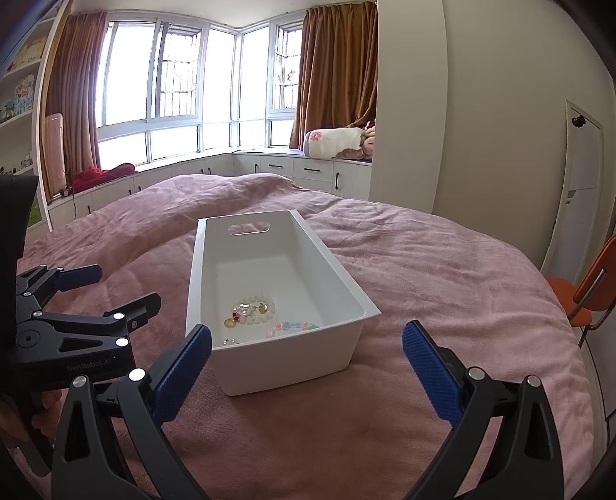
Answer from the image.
I need to know which of the surface at (185, 300) and the surface at (257, 233) is farther from the camera.
The surface at (257, 233)
Give the depth of the surface at (272, 390) relative to the camera. [centimetres]
Approximately 23cm
distance camera the surface at (411, 92)
[centimetres]
Approximately 93cm
Is the camera more than 80cm away from the surface at (286, 253)?
No
